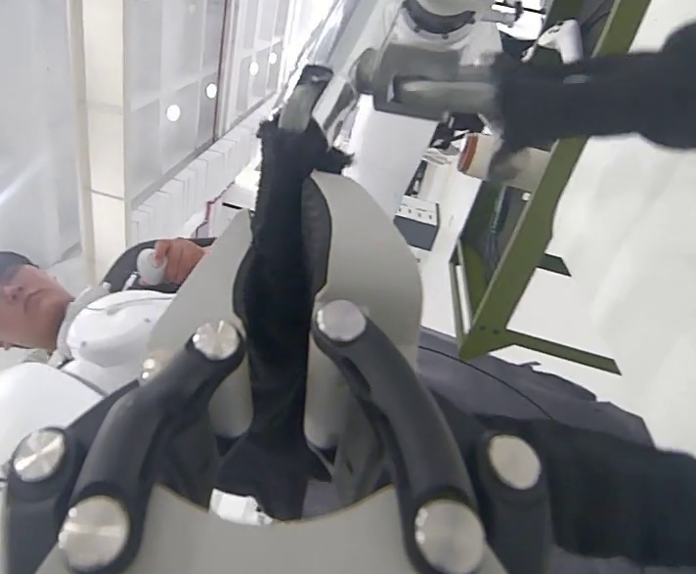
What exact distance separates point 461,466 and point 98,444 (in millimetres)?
53

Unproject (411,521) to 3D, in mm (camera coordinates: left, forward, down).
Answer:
(-8, 65, 29)

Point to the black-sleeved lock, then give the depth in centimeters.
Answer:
(283, 350), 11.8 centimeters

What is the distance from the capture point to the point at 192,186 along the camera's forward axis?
228.88 inches

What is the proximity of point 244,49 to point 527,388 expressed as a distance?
6.544 metres

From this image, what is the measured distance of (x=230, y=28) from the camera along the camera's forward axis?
5.862 m

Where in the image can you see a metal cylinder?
(428, 87)

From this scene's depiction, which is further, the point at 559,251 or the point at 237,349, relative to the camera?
the point at 559,251

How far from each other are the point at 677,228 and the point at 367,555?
440mm

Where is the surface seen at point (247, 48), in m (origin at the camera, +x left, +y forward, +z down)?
(1.370, 6.165, -3.362)

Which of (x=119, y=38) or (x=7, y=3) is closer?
(x=7, y=3)

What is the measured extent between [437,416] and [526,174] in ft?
2.743

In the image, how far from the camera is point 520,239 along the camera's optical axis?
0.793 meters

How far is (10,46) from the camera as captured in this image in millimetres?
3351

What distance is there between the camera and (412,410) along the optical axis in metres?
0.076

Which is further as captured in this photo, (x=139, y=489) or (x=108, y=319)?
(x=108, y=319)

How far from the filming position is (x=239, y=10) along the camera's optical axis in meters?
5.830

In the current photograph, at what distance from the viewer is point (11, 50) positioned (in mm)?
3364

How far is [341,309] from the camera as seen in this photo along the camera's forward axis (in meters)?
0.088
